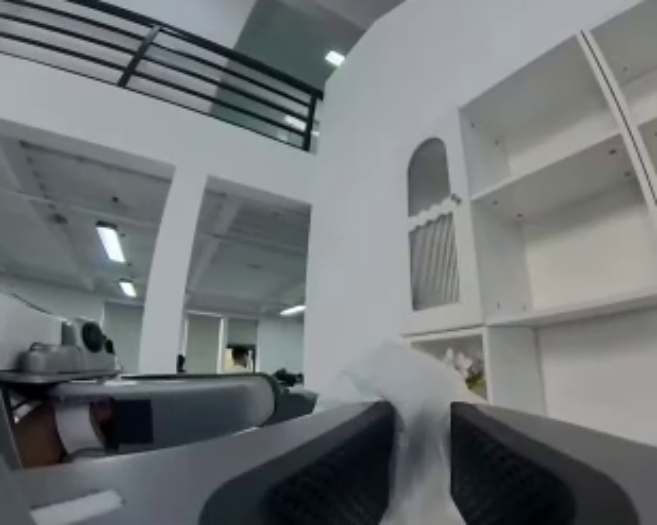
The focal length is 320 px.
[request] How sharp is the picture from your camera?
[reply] Somewhat soft and blurry
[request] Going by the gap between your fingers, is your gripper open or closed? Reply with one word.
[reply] Open
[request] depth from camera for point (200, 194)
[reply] Roughly 2.11 metres from the viewpoint.
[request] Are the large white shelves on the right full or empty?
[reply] The large white shelves on the right look empty.
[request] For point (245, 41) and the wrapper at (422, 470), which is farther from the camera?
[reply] Point (245, 41), by depth.
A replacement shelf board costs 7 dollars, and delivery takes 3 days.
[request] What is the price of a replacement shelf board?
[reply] 7 dollars
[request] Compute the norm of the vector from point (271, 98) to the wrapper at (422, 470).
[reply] I'd say 3.23 metres.
